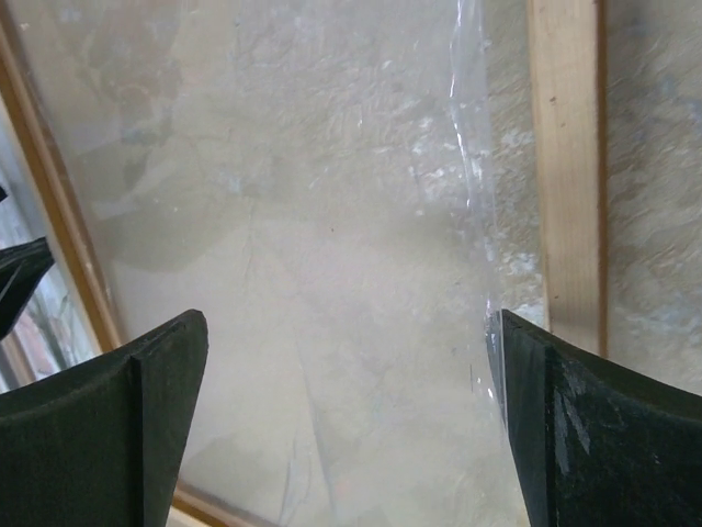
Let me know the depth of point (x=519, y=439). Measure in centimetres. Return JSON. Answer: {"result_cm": 12.2}
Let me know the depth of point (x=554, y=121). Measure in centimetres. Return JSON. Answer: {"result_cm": 13.6}
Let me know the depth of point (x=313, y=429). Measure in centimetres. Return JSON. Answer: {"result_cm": 26.9}
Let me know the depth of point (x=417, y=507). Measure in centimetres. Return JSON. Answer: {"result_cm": 24.6}
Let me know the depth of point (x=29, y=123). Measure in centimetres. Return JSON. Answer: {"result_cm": 30.5}
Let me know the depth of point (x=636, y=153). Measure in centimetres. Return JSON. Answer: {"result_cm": 13.8}
